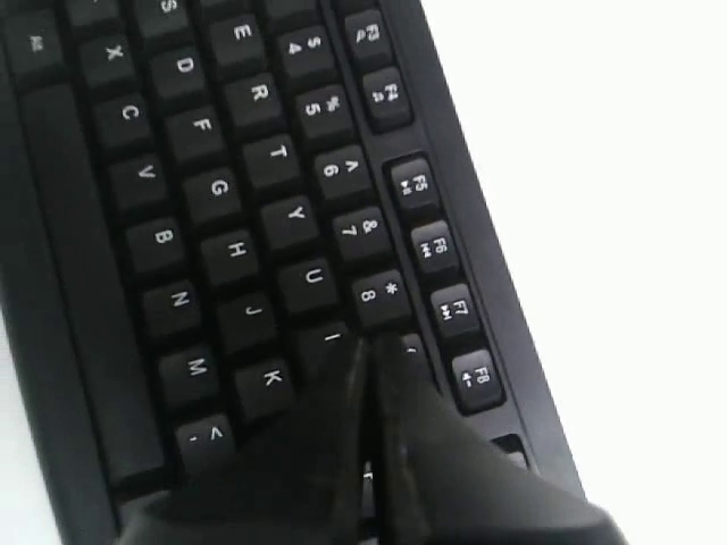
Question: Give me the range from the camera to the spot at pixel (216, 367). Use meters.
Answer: approximately 0.156 m

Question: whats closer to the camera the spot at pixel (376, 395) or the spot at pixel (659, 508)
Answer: the spot at pixel (376, 395)

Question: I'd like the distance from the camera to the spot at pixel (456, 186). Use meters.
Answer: approximately 0.166 m

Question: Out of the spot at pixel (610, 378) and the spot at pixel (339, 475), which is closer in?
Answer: the spot at pixel (339, 475)

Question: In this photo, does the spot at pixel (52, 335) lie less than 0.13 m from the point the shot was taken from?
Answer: no

